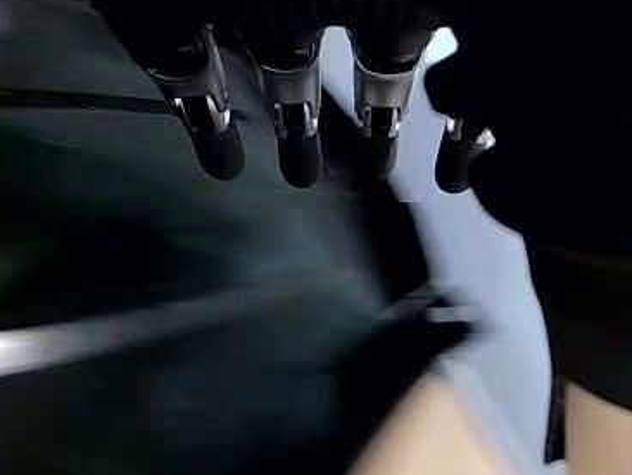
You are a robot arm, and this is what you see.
- point (575, 368) depth from viewpoint: 68 millimeters.
- point (277, 425) depth from viewpoint: 175 millimeters.
- point (252, 434) depth from viewpoint: 172 millimeters.
- point (170, 158) depth from viewpoint: 201 millimeters.
- point (125, 158) depth from viewpoint: 194 millimeters.
- point (45, 56) depth from viewpoint: 188 millimeters.
- point (499, 386) distance to camera: 198 millimeters.
- d(point (499, 386), point (277, 425)): 86 millimeters.
